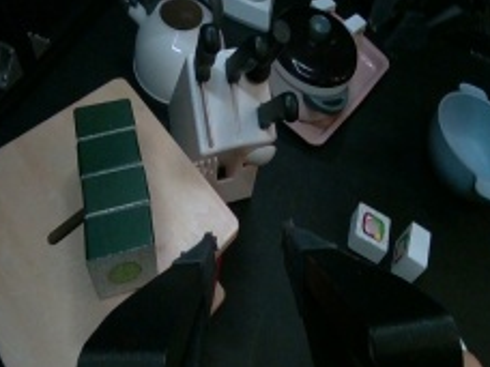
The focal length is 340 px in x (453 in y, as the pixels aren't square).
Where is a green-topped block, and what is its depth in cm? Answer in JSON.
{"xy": [119, 194], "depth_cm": 24.0}
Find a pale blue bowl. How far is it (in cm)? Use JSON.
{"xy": [480, 138], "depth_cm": 50.0}
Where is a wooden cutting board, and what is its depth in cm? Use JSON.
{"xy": [33, 237], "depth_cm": 25.4}
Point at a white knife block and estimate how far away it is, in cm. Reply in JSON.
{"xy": [231, 112], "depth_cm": 31.1}
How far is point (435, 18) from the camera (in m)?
0.291
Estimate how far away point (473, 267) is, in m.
0.422
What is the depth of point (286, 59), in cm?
44.5
